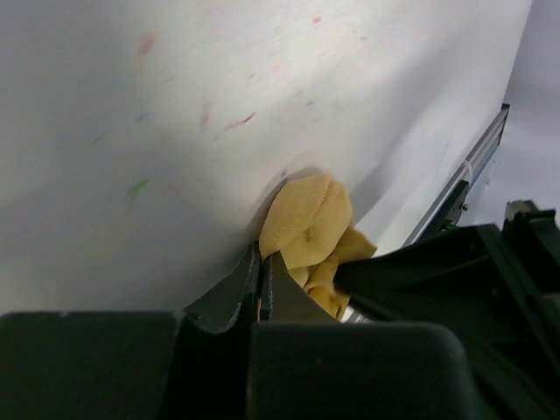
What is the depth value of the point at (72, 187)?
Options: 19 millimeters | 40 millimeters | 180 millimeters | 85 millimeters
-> 85 millimeters
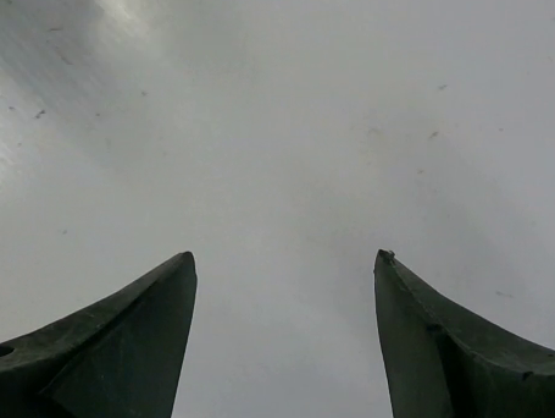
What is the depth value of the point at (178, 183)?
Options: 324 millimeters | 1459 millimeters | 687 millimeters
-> 324 millimeters
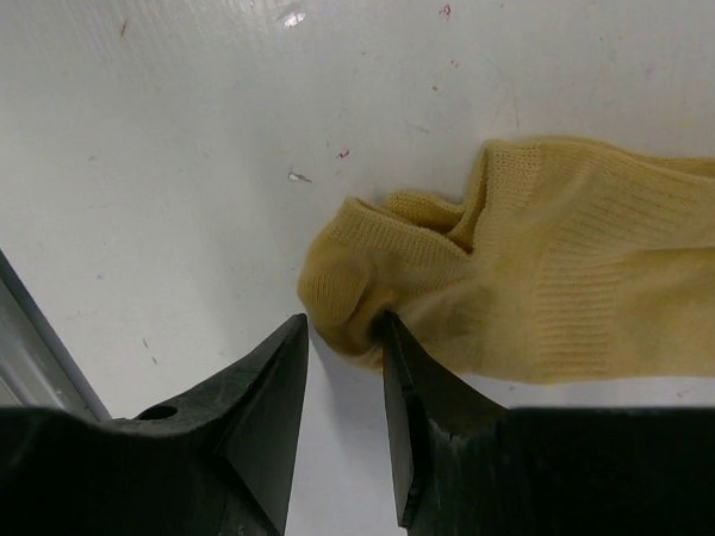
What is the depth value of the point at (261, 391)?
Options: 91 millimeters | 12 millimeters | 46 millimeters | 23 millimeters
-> 91 millimeters
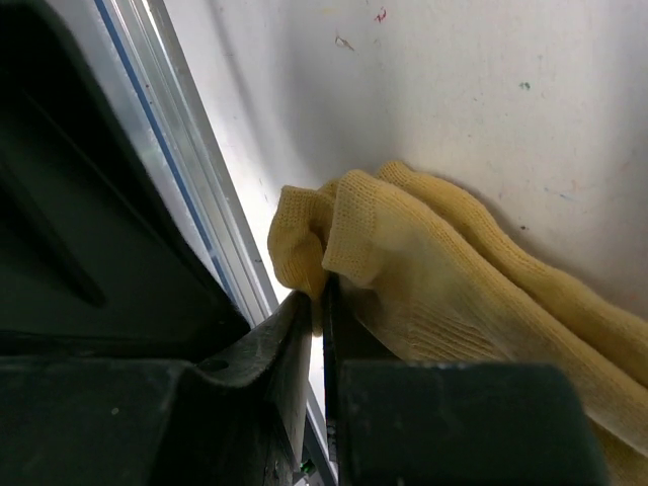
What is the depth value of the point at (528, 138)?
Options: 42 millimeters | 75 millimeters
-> 75 millimeters
